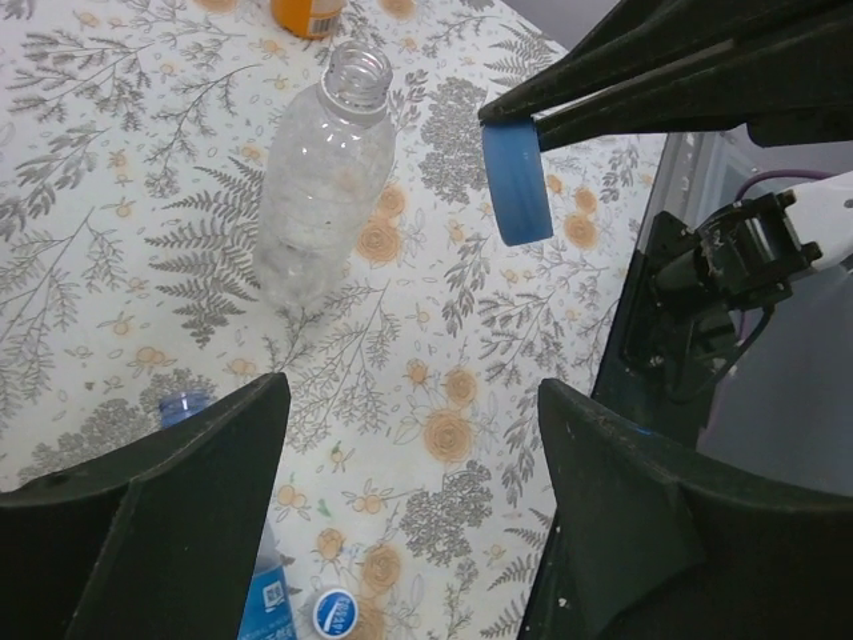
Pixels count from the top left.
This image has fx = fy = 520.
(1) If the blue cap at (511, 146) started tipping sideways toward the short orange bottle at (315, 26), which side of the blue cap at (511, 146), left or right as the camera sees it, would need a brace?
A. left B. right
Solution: A
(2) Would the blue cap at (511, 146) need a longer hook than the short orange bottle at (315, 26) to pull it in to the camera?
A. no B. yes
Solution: A
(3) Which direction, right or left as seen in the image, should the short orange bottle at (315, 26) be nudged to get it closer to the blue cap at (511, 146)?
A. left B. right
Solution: B
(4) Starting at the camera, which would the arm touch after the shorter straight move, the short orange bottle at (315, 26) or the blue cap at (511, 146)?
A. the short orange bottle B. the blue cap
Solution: B
